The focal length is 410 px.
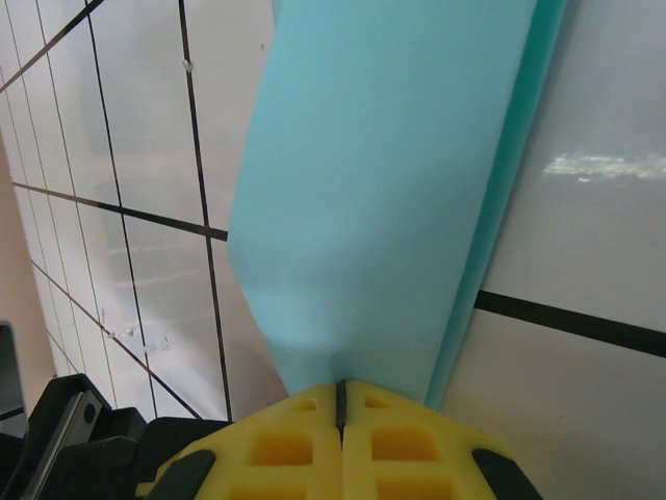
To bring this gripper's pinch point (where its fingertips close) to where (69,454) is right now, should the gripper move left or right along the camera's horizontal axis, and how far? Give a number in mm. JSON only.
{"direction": "left", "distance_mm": 72}

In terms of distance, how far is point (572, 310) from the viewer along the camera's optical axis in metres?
0.069

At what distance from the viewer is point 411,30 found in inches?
2.75

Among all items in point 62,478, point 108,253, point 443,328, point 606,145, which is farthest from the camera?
point 108,253

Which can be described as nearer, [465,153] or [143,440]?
[465,153]

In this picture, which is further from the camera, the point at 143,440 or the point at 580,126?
the point at 143,440

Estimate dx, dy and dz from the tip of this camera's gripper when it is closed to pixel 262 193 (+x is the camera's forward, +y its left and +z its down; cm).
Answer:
(0.3, 1.8, -4.9)

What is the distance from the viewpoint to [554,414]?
0.245 ft

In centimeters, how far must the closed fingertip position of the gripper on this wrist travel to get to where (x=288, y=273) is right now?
3.3

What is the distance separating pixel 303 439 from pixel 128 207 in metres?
0.189

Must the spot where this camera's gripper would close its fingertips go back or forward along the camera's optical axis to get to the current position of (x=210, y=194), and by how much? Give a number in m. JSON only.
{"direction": "forward", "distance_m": 0.057}

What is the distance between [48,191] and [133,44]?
25.9 cm

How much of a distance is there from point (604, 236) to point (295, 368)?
2.84 inches

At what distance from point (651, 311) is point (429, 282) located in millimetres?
35

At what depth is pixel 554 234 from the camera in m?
0.069

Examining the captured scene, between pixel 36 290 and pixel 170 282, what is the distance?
0.489m

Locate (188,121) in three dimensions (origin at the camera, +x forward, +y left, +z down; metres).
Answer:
(0.151, 0.053, -0.049)

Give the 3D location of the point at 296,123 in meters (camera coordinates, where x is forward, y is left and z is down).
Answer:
(0.088, 0.008, -0.028)

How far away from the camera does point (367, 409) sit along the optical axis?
76 millimetres

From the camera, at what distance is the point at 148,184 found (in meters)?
0.192

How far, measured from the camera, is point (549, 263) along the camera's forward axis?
0.229 ft

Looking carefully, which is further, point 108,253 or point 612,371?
point 108,253

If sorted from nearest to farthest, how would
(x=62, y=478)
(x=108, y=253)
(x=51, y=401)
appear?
(x=62, y=478)
(x=51, y=401)
(x=108, y=253)

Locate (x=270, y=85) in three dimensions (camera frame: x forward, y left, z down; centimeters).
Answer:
(9.1, 1.4, -3.7)

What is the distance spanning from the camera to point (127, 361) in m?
0.285

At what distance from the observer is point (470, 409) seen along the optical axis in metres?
0.088
